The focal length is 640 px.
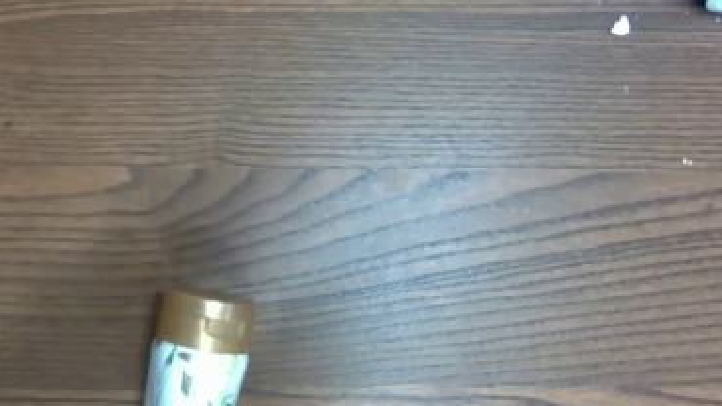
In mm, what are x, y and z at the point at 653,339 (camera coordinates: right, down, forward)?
(161, 77, 370)

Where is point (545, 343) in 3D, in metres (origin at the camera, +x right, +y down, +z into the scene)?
(0.100, 0.078, 0.362)

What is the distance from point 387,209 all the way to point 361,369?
0.088 m

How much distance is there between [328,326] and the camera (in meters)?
0.347

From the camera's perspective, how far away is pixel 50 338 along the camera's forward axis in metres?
0.325

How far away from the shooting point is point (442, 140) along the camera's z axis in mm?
368

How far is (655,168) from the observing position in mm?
382

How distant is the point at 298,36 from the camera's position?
0.364 meters

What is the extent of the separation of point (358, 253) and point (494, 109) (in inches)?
4.40

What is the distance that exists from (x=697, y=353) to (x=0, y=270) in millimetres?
386

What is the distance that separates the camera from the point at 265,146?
0.354m

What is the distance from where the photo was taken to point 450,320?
14.02 inches

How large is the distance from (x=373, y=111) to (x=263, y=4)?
3.41 inches

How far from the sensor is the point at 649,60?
0.390 metres

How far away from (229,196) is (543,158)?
176 mm

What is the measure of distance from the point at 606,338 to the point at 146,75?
0.293m

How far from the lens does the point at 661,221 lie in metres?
0.379

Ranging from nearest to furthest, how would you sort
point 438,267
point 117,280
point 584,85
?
point 117,280 < point 438,267 < point 584,85

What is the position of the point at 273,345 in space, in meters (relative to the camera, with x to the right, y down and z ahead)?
(-0.048, 0.078, 0.341)

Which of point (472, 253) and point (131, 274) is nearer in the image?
point (131, 274)

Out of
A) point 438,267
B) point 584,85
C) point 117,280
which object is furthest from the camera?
point 584,85

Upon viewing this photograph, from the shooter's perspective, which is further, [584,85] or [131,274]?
[584,85]
